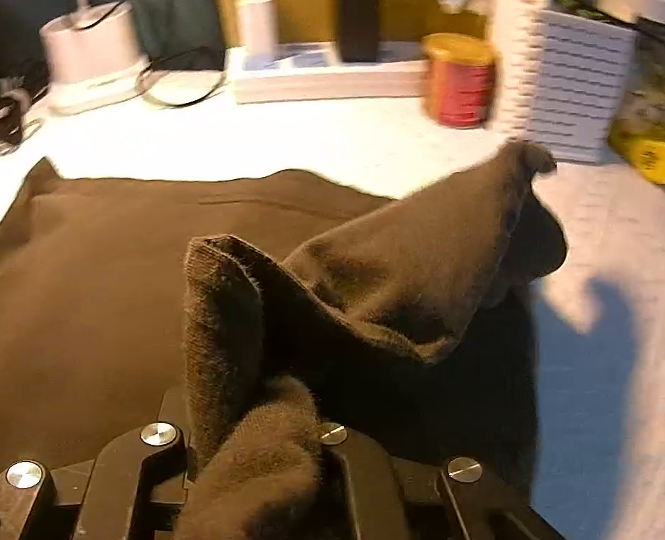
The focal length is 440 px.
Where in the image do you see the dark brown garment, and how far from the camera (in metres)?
[101, 281], 0.196 metres

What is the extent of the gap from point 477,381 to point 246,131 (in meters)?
0.24

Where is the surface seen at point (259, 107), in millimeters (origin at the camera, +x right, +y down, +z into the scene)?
(-57, -133, 339)

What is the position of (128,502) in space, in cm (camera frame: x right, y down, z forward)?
(-3.2, 4.0, 6.1)

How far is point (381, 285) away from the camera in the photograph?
0.14 m

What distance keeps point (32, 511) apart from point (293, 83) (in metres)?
0.34

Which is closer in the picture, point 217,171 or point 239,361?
point 239,361

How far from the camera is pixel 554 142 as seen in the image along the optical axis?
29.6cm

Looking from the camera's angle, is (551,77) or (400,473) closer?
(400,473)

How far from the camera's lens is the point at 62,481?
6.6 cm

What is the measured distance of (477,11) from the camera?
29.1cm

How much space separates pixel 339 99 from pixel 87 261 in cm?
24.4

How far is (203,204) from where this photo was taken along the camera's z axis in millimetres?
237

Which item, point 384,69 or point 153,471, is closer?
point 153,471

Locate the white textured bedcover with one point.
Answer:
(634, 337)

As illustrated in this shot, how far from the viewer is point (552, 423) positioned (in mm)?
178

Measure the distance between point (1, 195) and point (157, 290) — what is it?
0.596ft

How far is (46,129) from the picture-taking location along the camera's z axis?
0.31 m

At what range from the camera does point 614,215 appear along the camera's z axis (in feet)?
0.88
